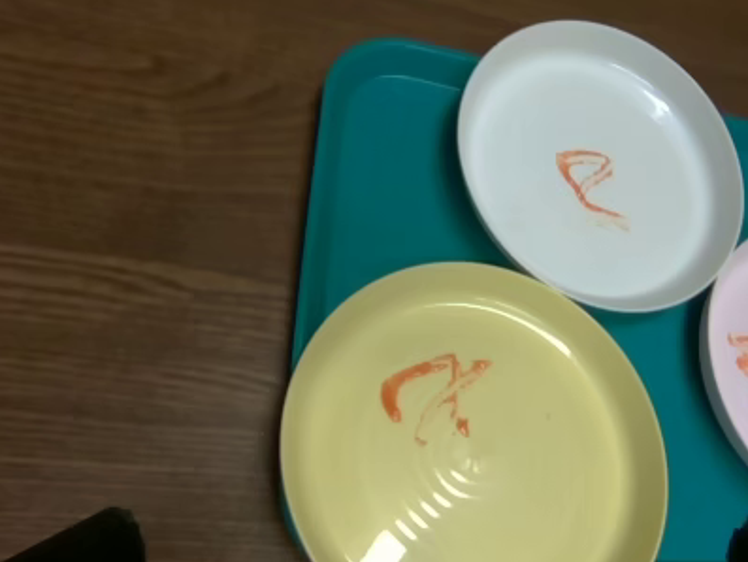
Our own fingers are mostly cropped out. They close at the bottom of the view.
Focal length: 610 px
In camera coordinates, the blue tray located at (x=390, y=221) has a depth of 13 inches.
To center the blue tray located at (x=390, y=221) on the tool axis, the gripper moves 1 inch left and 1 inch down.
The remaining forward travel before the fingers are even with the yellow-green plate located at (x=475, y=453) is 7 inches.
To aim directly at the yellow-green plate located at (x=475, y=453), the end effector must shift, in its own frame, down.
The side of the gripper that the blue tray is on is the left.
